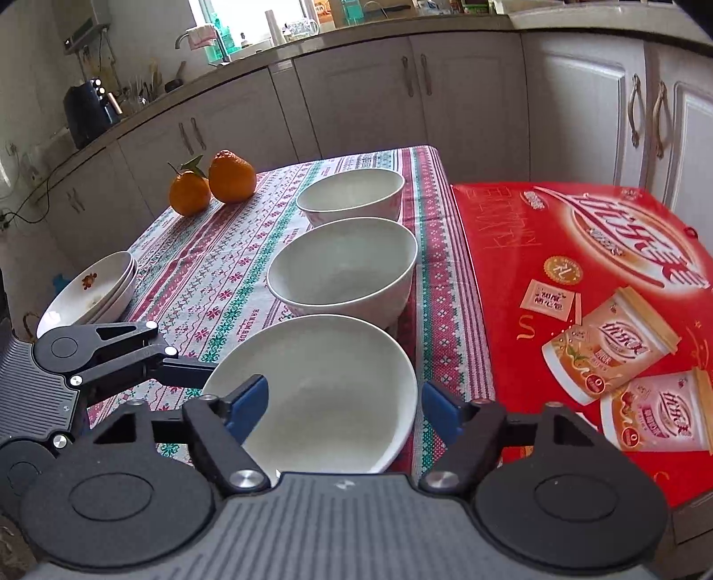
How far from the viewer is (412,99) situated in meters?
0.930

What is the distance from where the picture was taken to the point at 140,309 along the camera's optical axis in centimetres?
35.6

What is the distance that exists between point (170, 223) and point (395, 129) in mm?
808

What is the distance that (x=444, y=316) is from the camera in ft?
0.790

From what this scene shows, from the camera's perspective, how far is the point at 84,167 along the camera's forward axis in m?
1.122

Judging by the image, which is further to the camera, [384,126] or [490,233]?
[384,126]

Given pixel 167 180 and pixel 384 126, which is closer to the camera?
pixel 384 126

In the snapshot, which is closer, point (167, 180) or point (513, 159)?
point (513, 159)

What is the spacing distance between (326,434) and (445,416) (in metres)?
0.078

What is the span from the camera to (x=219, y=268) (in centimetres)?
37.9

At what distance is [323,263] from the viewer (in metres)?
0.278

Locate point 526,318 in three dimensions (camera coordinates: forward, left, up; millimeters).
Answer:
(236, -143, -10)

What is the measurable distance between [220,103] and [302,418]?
3.940 ft

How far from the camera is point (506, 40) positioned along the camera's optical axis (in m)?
0.716

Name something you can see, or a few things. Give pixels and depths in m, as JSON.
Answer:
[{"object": "flat red cardboard box", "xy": [579, 277], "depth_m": 0.249}]

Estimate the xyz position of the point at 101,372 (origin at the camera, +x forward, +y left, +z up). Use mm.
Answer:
(140, 130, -36)

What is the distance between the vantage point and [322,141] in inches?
42.04

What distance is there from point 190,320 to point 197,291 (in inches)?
2.00
